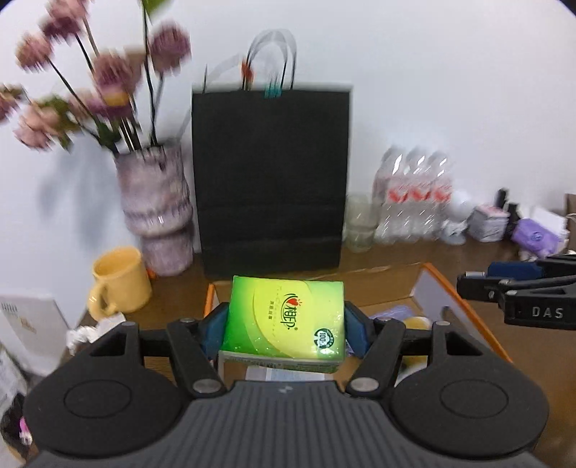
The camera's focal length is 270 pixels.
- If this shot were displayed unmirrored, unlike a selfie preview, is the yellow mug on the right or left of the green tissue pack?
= left
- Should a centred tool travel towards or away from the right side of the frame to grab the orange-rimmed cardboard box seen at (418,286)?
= towards
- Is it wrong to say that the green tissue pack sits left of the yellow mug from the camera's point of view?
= yes
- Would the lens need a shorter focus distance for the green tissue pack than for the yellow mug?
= yes
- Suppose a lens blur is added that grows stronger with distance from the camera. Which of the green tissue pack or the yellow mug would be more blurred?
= the yellow mug
